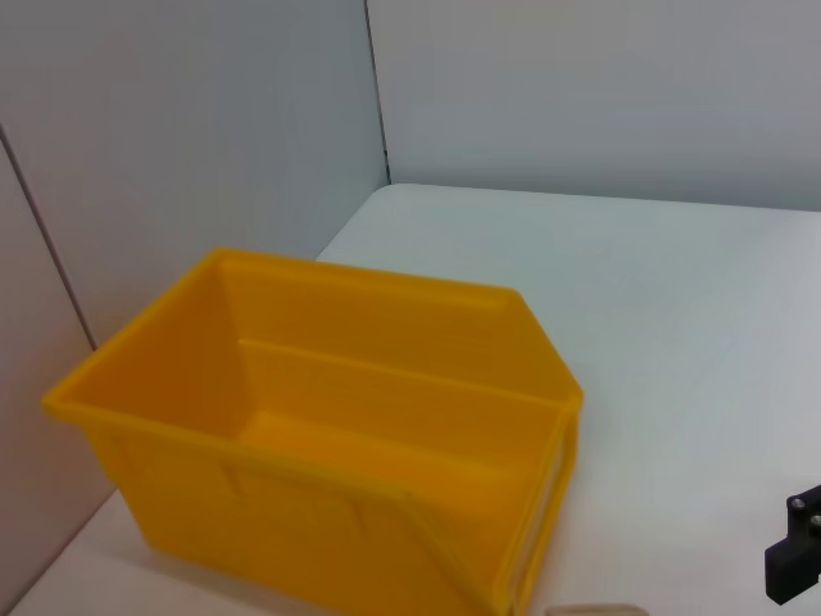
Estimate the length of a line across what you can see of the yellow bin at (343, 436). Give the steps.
Physical span ≈ 25.5 cm
Edges: (45, 397), (570, 471)
Apparent span = sqrt((570 - 45)^2 + (471 - 397)^2) = 530 px
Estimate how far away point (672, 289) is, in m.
0.57
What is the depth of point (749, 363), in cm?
49.8
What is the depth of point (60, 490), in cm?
43.4
